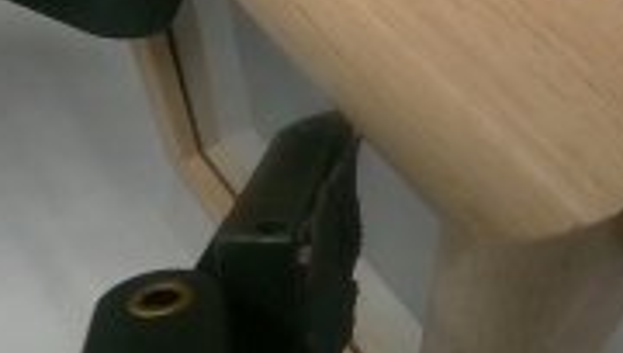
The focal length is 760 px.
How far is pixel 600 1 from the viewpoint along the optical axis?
0.235 feet

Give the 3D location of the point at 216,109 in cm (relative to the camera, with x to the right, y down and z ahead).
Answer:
(-1.9, -1.5, 16.5)

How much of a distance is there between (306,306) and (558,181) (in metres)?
0.027

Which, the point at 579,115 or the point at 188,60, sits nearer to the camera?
the point at 579,115

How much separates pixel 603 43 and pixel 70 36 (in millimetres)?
213

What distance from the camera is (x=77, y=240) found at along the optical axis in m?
0.210

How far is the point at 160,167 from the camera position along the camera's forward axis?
0.220 m

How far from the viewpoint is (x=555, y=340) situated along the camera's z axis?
8.0 centimetres

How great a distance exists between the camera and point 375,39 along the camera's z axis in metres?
0.071

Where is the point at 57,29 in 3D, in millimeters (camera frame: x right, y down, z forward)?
(-80, -48, 254)

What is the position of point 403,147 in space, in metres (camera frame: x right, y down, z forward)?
(0.009, -0.003, 0.068)

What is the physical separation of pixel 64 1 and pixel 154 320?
0.068m

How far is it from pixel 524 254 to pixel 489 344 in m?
0.019

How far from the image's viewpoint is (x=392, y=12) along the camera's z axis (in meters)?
0.072

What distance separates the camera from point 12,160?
0.228 meters

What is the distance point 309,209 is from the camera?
74mm

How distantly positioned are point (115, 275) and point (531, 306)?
15.0cm

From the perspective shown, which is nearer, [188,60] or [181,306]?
[181,306]

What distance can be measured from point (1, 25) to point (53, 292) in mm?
102

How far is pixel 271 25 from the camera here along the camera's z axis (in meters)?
0.080
